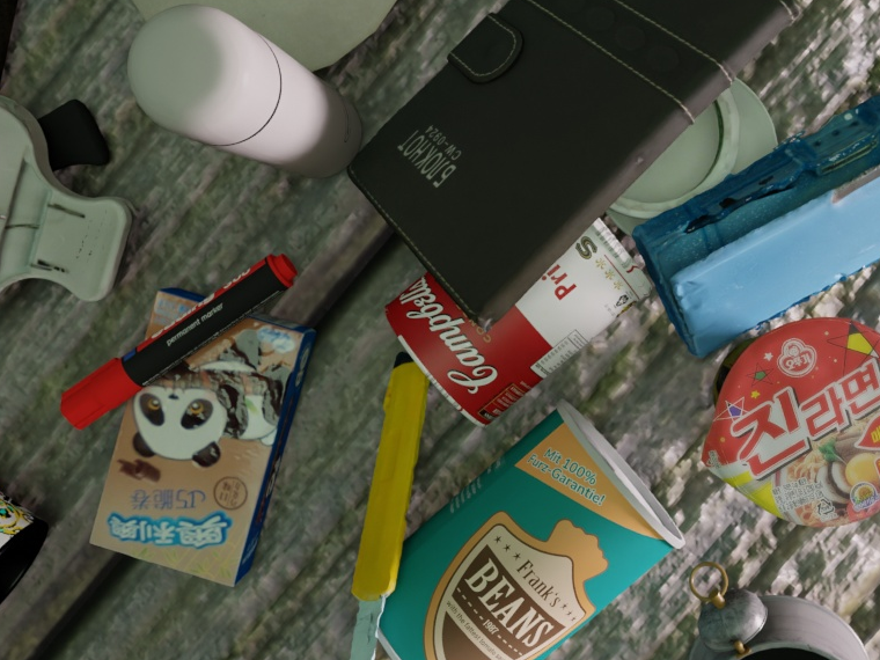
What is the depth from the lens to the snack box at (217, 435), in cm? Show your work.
Edges: (254, 316), (181, 571)
Actual size parallel to the image plane ≈ 15.1 cm
Size in pixels = √((254 - 181)² + (571 - 316)²) = 265 px
Focal length ≈ 1060 px
Depth = focal length × actual size / size in pixels = 1060 × 15.1 / 265 = 60.4 cm
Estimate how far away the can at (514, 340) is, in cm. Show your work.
Edges: (425, 374), (607, 227)
Actual size parallel to the image plane ≈ 12.6 cm
Size in pixels = √((607 - 425)² + (374 - 227)²) = 234 px
Depth = focal length × actual size / size in pixels = 1060 × 12.6 / 234 = 57.1 cm
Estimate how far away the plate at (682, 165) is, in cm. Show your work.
Edges: (759, 98), (625, 233)
Actual size parallel to the image plane ≈ 10.6 cm
Size in pixels = √((759 - 625)² + (233 - 98)²) = 190 px
Depth = focal length × actual size / size in pixels = 1060 × 10.6 / 190 = 59.1 cm
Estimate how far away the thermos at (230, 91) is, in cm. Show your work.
Edges: (134, 40), (358, 151)
Actual size parallel to the image plane ≈ 11.8 cm
Size in pixels = √((358 - 134)² + (151 - 40)²) = 250 px
Depth = focal length × actual size / size in pixels = 1060 × 11.8 / 250 = 50.0 cm
